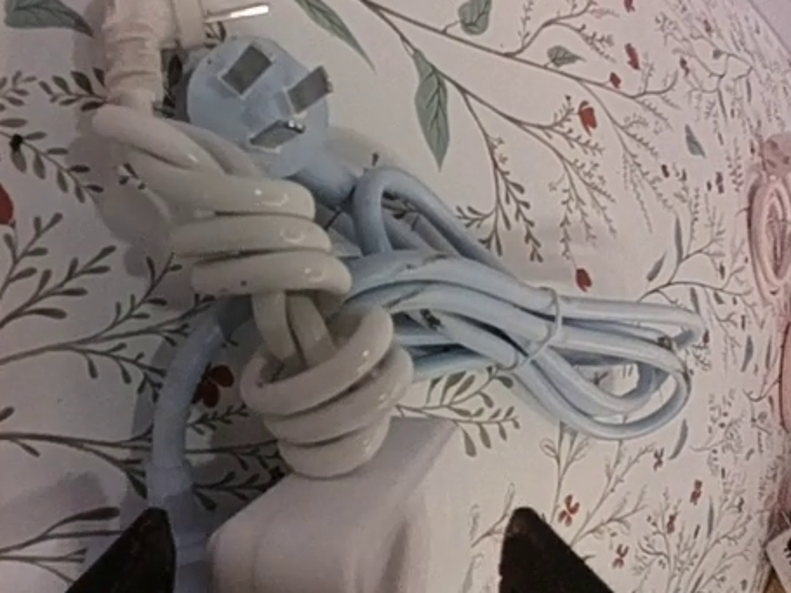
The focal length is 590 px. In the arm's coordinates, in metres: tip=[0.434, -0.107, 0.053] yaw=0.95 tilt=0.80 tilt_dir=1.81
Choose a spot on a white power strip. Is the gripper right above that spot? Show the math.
White power strip: pixel (345, 567)
Where the gripper would land: (339, 544)
Offset right in the image ~ -0.004 m
Offset up in the image ~ -0.002 m
Image right, in the arm's axes = (cos(yaw), sin(yaw)) = (cos(0.95), sin(0.95)) = (0.582, 0.813)
Image up, in the arm's axes = (-sin(yaw), cos(yaw)) = (-0.813, 0.582)
Move = offset right * image right + offset up * image up = -0.004 * (0.582, 0.813) + (-0.002) * (-0.813, 0.582) = (-0.001, -0.004) m
Goal = tip + move = (0.434, -0.107) + (-0.001, -0.004) = (0.433, -0.111) m
Length of the move = sqrt((-0.001)**2 + (-0.004)**2) = 0.004 m
Lined up (within 0.02 m)? 0.004 < 0.02, so yes
